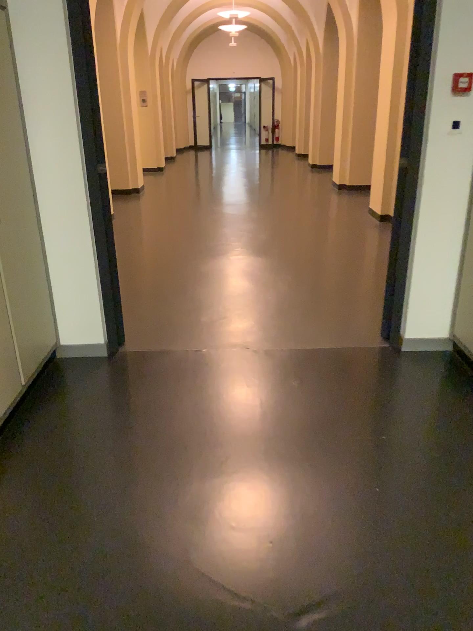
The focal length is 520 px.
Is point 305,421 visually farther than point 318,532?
Yes

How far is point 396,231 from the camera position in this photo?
3084mm

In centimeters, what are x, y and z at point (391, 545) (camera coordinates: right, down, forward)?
(53, 80, 177)

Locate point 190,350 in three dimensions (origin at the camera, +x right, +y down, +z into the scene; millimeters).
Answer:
(-283, 256, 3225)

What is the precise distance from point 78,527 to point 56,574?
0.20m

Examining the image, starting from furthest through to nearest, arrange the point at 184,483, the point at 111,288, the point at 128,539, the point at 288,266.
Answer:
1. the point at 288,266
2. the point at 111,288
3. the point at 184,483
4. the point at 128,539

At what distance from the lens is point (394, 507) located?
1.93m

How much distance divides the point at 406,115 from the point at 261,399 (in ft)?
5.56

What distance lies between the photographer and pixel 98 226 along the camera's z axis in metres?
2.90

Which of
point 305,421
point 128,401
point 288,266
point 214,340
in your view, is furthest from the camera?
point 288,266

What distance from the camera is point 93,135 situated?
8.98 feet

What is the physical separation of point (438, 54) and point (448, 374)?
1663 millimetres

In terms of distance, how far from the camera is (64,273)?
2971 millimetres

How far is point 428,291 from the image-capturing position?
3.02m

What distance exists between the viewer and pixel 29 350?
2650 mm

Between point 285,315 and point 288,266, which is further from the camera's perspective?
point 288,266

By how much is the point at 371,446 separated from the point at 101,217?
1.85 metres

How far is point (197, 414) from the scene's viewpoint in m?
2.55

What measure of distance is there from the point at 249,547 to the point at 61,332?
1.84 metres

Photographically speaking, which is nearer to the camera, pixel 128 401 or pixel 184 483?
pixel 184 483

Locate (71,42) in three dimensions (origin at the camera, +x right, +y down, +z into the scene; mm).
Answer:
(-807, -1312, 2564)

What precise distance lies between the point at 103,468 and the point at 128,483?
0.50 feet

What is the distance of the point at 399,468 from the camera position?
214cm
